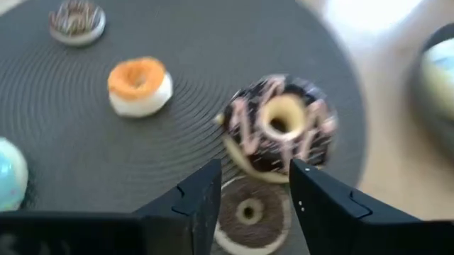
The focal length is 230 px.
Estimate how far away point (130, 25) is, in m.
0.234
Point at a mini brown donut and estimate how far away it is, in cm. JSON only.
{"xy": [250, 212], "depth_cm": 15.5}
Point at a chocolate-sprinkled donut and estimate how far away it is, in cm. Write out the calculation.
Position in the image: (279, 132)
Edge pixels: (228, 153), (329, 103)
Size in pixels = sqrt((329 - 228)^2 + (153 - 103)^2) = 113 px
Actual size ≈ 8.1 cm
Depth = focal length * actual size / size in pixels = 230 * 8.1 / 113 = 16.5 cm
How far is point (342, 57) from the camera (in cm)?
23.0
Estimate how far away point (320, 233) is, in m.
0.070
